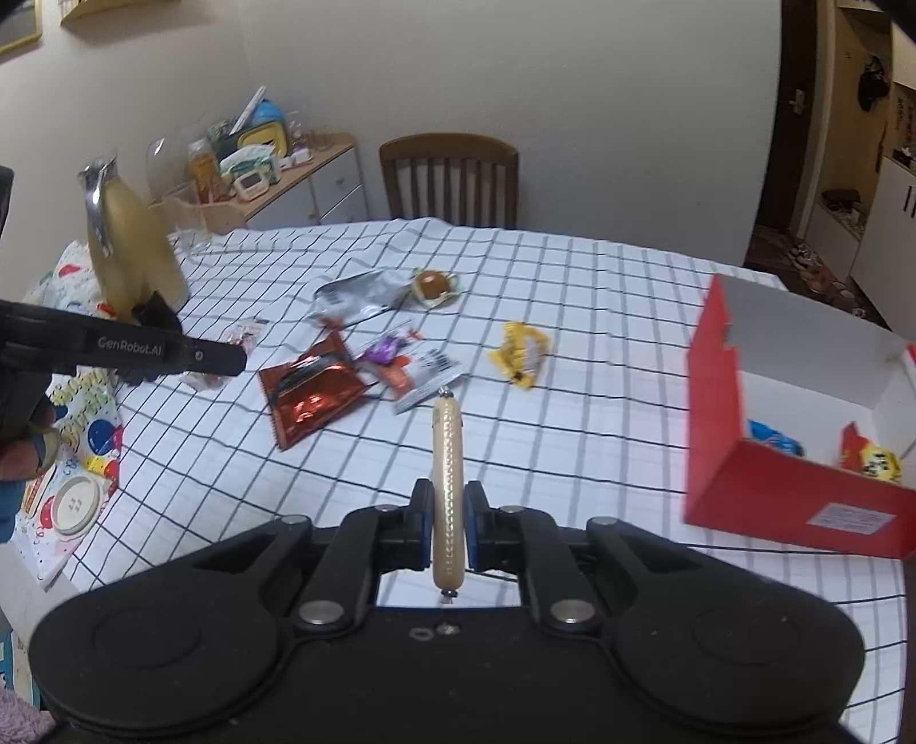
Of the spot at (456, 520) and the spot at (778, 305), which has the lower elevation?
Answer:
The spot at (778, 305).
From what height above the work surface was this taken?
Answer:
Approximately 290 millimeters.
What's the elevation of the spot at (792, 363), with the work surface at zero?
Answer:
Approximately 33 millimeters.
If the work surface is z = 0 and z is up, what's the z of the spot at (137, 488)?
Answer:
Approximately 0 millimeters.
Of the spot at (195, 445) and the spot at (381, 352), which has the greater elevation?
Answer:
The spot at (381, 352).
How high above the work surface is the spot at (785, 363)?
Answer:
Approximately 30 millimeters.
